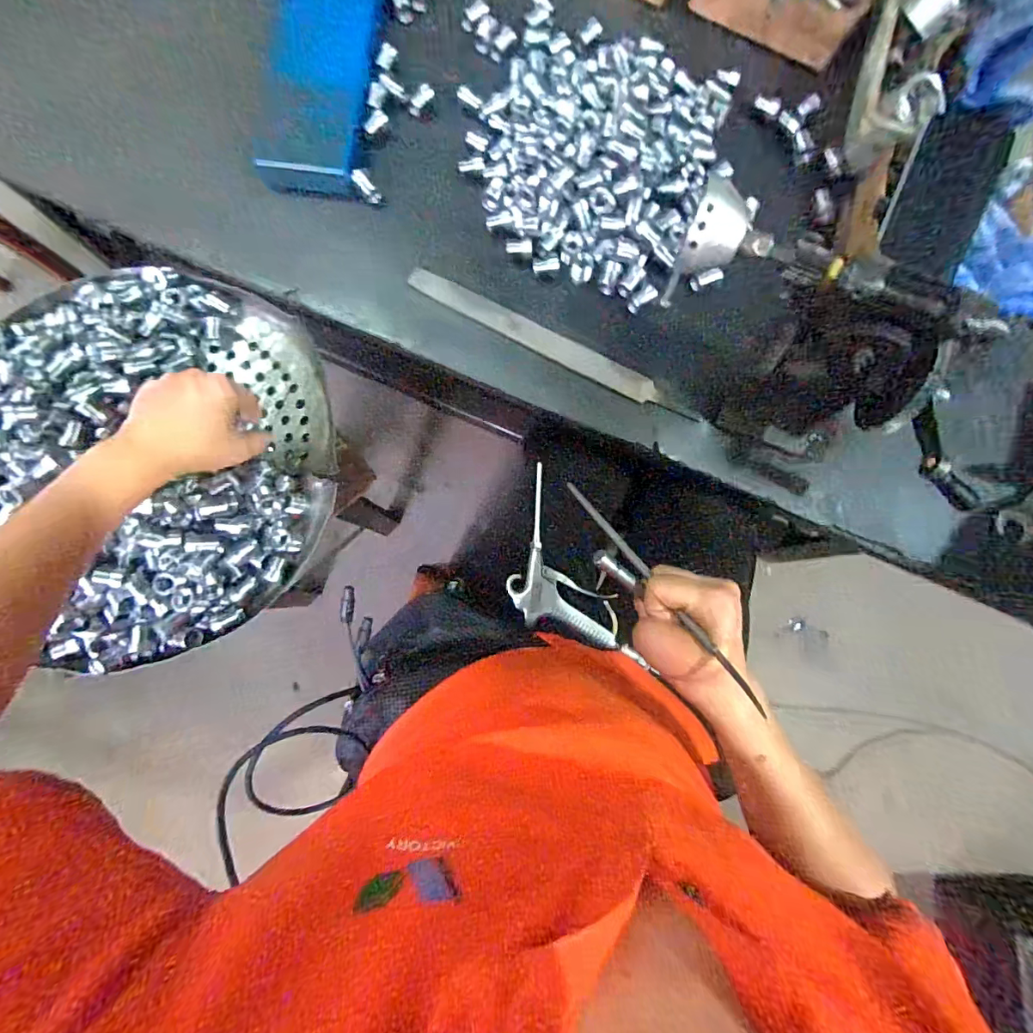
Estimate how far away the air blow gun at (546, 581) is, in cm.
49.3
